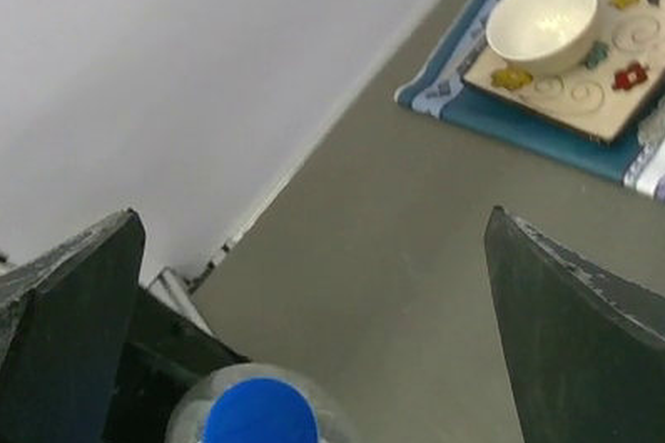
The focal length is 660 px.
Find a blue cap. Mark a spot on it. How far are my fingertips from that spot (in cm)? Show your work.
Where the fingertips would meet: at (314, 223), depth: about 14.9 cm
Blue cap: at (261, 433), depth: about 16.3 cm
Forward = object depth - fingertip depth = 16.3 - 14.9 = 1.4 cm
Right of the fingertips: about -1.4 cm
Down from the fingertips: about 5.5 cm
Total distance = sqrt(forward^2 + right^2 + down^2) = sqrt(1.4^2 + (-1.4)^2 + 5.5^2) = 5.8 cm
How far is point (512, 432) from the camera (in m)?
0.543
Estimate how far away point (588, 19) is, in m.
0.638
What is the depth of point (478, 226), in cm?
67.2
